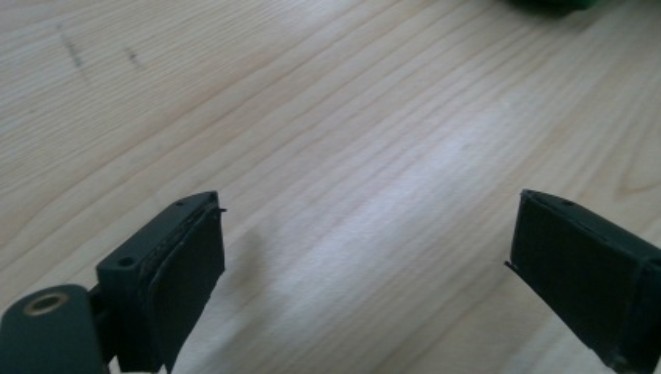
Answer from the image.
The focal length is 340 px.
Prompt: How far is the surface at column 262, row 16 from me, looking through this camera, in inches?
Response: 6.1 inches.

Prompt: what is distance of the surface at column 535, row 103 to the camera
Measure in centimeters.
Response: 13.6 centimeters.

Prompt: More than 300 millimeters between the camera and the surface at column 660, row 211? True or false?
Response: False.

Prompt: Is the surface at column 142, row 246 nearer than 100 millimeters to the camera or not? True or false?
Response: True.

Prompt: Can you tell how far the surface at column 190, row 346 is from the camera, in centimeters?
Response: 10.5 centimeters.

